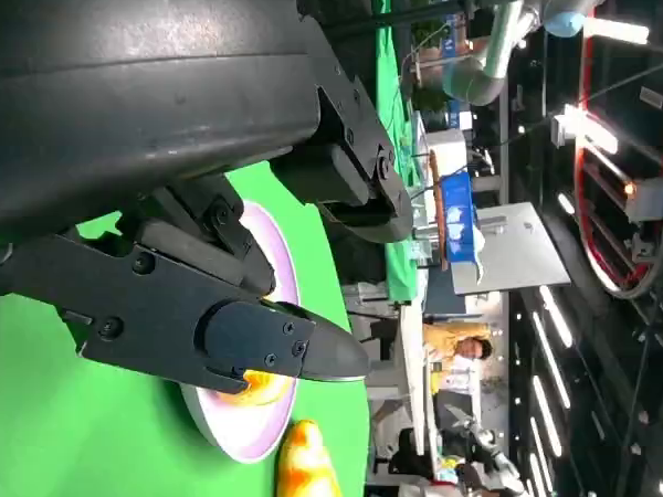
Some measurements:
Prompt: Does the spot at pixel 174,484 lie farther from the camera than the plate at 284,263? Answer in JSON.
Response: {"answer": false}

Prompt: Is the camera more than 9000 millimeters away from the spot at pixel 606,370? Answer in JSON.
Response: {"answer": false}

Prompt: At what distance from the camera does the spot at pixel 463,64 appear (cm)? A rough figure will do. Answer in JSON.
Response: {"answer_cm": 155}

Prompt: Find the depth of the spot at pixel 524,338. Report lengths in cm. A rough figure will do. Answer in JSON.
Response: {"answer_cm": 583}

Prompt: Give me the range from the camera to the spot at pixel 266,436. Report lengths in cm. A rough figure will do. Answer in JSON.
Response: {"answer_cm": 35}

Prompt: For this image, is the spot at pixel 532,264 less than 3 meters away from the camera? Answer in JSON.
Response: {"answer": true}

